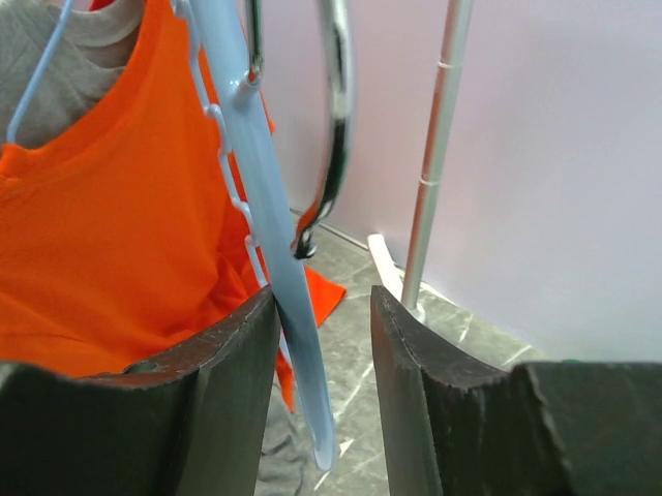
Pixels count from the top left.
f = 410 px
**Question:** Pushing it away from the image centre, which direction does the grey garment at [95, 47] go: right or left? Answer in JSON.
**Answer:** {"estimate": "left"}

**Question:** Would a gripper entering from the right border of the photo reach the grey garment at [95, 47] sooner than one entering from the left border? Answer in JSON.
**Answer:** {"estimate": "no"}

